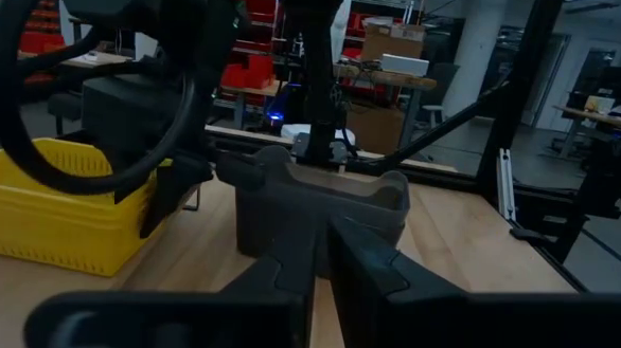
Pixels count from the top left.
Operator: The yellow basket located at column 28, row 222: still ahead of the fingertips after they advance 200 millimeters in the direction they face? Write 1 for yes and 0 for no.
Robot: 0
Operator: which way to nudge the arm for the grey basket located at column 296, row 201, left or right
Robot: left
Operator: how far is the yellow basket located at column 28, row 222 off the gripper centerline, left or right in mm?
Robot: left by 231 millimeters
